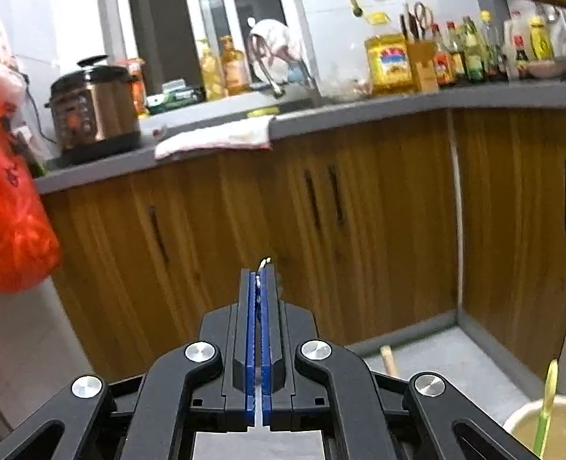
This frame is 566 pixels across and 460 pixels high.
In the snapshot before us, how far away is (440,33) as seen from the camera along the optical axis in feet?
3.539

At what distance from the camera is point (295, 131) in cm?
84.4

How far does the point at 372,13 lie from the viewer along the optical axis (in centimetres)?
119.3

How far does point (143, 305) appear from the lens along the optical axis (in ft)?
3.134

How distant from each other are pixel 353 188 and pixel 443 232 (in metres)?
0.330

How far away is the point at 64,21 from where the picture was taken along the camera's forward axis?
1.032m

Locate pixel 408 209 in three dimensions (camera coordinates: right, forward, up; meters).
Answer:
(0.352, 0.977, 0.053)

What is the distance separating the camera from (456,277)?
1.078 metres

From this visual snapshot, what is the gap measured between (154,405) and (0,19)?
1.206 metres

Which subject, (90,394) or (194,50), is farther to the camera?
(194,50)

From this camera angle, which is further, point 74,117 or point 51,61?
point 51,61

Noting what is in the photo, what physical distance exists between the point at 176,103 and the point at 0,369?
1139 millimetres

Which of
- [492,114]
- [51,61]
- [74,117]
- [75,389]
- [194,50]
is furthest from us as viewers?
[194,50]

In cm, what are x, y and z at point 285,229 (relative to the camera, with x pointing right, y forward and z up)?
(0.8, 94.2, 0.2)

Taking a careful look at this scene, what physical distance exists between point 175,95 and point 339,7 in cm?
76.7

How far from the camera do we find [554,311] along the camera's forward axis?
2.090 ft

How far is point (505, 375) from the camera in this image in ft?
2.834

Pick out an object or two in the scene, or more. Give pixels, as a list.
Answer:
- green-stemmed utensil [547,402]
- smaller cream pot [559,440]
